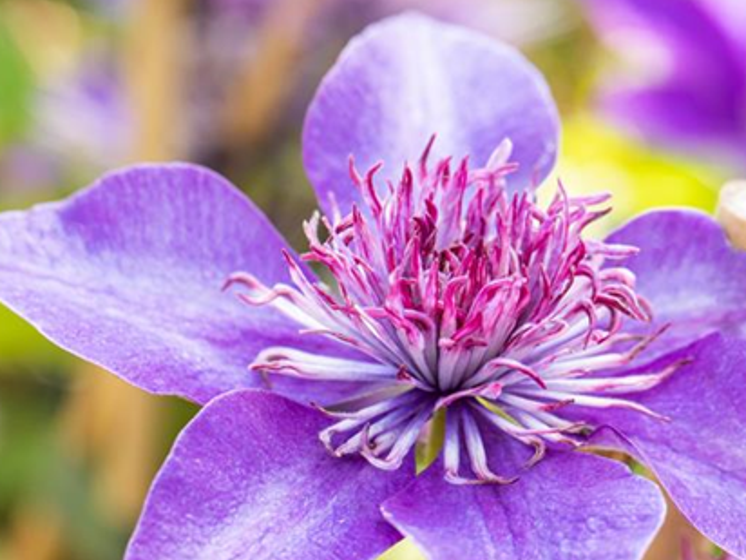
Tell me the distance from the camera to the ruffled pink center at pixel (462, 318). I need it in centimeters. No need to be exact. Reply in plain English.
It's roughly 31 cm from the lens.
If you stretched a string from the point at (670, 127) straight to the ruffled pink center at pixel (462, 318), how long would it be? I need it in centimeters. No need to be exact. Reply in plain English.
They're about 20 cm apart.
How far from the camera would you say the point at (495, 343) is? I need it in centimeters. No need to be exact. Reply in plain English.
31 cm from the camera.
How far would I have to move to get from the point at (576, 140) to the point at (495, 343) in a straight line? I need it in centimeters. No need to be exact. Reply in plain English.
25 cm or so.
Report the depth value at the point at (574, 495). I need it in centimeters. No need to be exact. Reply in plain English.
The depth is 30 cm.
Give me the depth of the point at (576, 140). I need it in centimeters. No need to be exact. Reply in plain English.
Maybe 56 cm.
